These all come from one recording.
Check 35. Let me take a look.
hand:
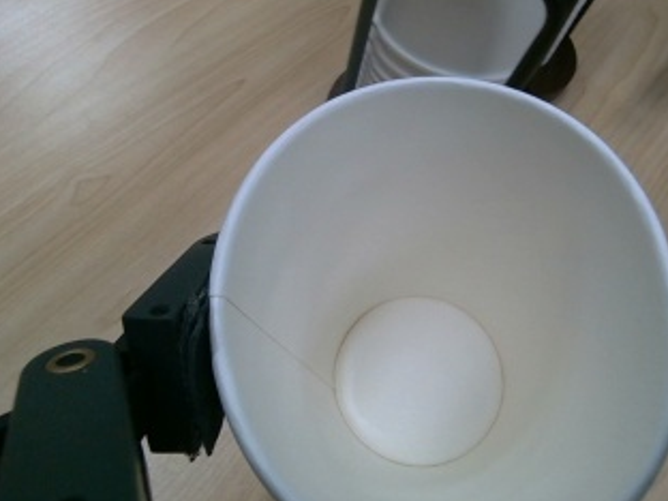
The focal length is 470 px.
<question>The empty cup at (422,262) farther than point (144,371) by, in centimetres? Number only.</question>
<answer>5</answer>
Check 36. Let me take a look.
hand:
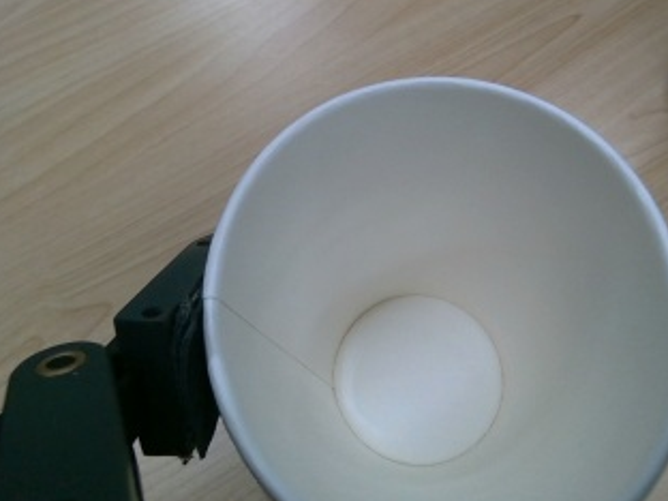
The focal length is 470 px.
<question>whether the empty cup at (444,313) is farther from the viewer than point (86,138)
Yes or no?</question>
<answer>No.</answer>
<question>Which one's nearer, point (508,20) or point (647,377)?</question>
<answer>point (647,377)</answer>
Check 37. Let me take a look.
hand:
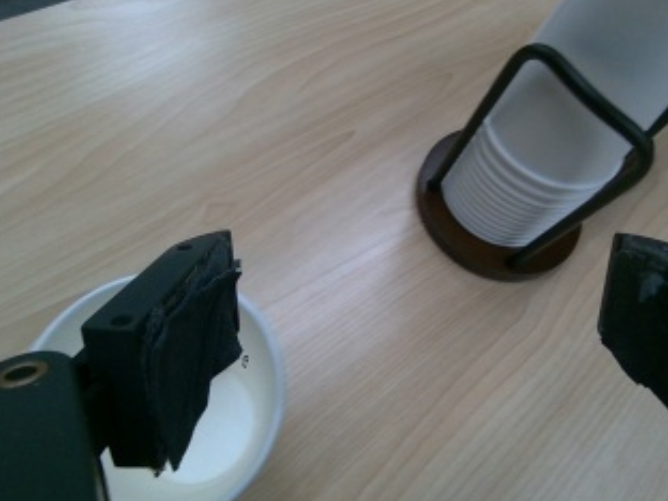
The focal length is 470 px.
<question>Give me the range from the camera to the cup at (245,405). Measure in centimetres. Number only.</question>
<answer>23</answer>
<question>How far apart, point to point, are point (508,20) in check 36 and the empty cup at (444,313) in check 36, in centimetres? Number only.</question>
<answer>17</answer>
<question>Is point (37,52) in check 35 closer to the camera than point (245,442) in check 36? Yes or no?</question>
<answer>No.</answer>
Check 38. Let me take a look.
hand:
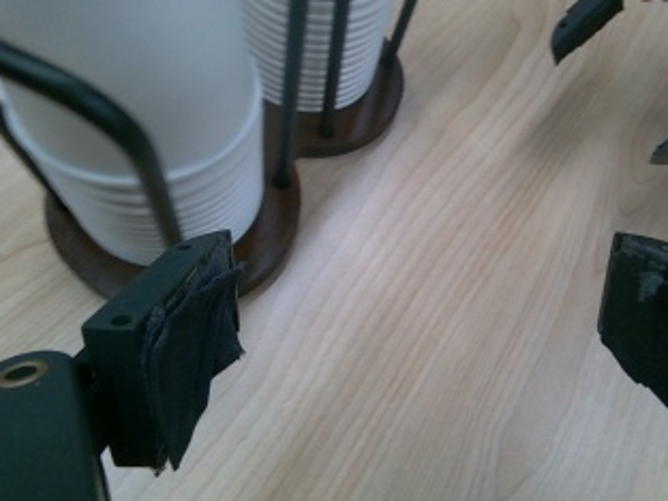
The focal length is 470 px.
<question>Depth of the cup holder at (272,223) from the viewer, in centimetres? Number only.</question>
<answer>21</answer>
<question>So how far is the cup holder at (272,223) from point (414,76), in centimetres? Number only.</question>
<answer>14</answer>
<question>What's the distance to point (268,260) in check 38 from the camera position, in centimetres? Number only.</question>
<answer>21</answer>
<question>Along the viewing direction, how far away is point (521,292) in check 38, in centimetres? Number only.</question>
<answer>23</answer>
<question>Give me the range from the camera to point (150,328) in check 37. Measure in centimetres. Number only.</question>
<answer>7</answer>
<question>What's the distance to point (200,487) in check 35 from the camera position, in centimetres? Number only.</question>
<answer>18</answer>
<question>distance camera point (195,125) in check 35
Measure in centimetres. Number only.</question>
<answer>25</answer>
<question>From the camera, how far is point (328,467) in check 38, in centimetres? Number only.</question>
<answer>18</answer>
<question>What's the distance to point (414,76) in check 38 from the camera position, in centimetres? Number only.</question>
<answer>28</answer>
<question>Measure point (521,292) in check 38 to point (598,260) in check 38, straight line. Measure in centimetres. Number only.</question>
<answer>5</answer>
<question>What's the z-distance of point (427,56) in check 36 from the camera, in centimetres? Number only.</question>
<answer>21</answer>
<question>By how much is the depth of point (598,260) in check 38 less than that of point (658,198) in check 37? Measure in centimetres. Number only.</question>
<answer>7</answer>
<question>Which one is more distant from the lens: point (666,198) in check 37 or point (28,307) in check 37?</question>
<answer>point (666,198) in check 37</answer>
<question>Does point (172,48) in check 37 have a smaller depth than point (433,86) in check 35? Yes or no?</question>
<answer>No.</answer>
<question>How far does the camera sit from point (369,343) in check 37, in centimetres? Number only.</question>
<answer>24</answer>
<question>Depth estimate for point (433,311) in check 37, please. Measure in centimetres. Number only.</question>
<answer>26</answer>
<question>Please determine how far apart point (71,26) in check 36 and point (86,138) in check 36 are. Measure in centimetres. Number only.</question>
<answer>7</answer>
